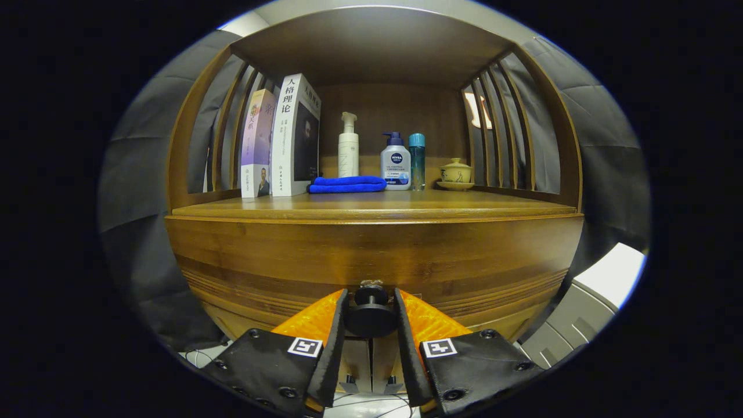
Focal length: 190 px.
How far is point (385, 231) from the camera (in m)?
0.145
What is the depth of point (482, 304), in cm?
15.9
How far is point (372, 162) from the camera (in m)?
0.476
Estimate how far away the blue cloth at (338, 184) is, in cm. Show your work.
Real size ≈ 13.5 cm
Endpoints: (310, 185), (386, 183)
Size in the image = √((386 - 310)² + (185 - 183)²) = 76 px
Depth = focal length · real size / size in the image = 190 · 13.5 / 76 = 33.8 cm
